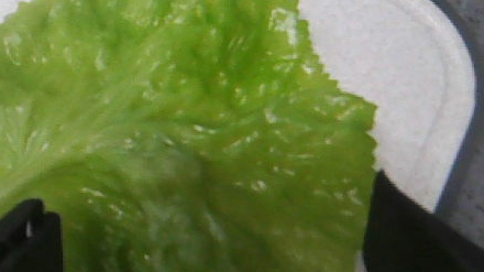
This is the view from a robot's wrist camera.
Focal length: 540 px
end effector line-up move for the lettuce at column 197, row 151:
Left: 0.4 centimetres / up: 0.5 centimetres
